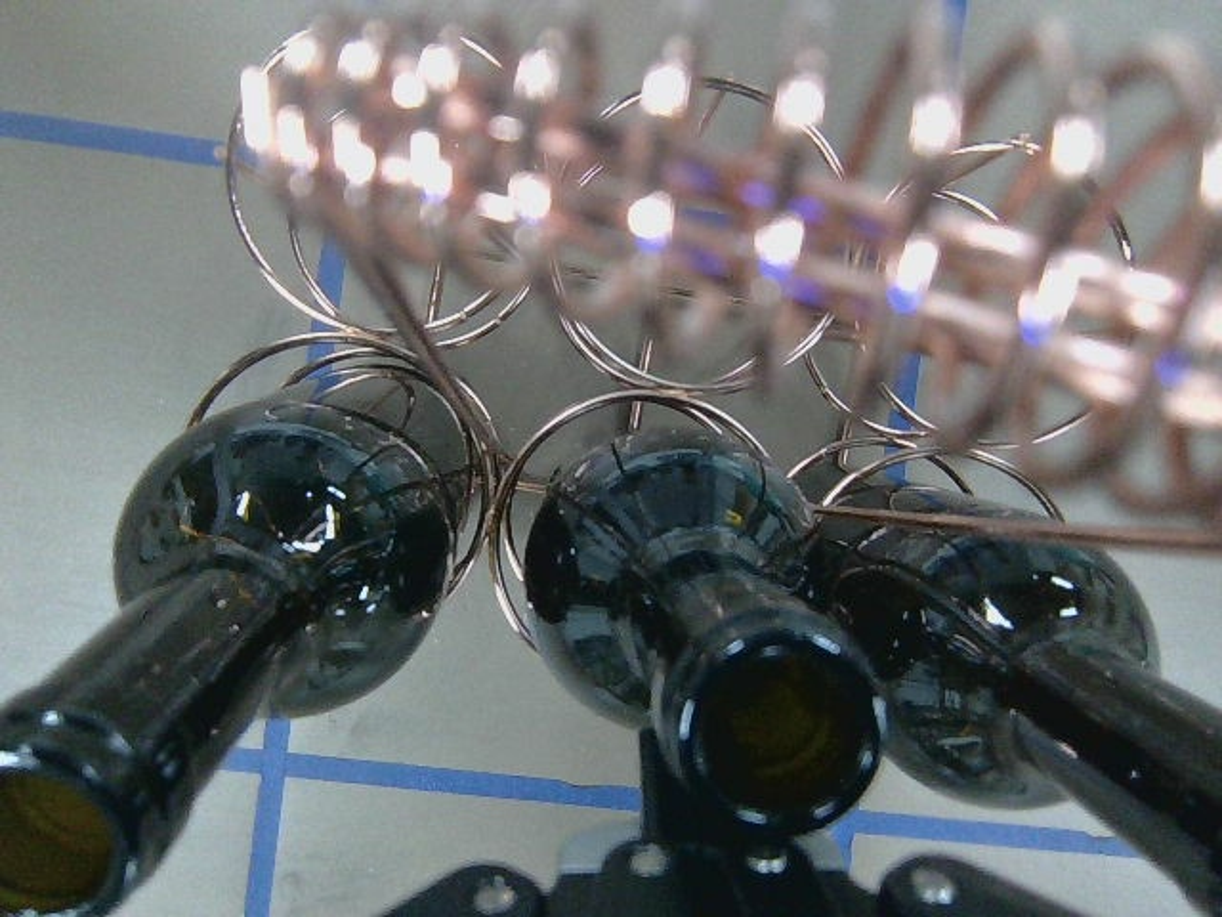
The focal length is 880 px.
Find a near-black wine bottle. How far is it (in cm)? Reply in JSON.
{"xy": [1054, 654], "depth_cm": 17.7}
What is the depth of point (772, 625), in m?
0.129
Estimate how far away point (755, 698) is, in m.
0.129
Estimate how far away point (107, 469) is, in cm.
34.5
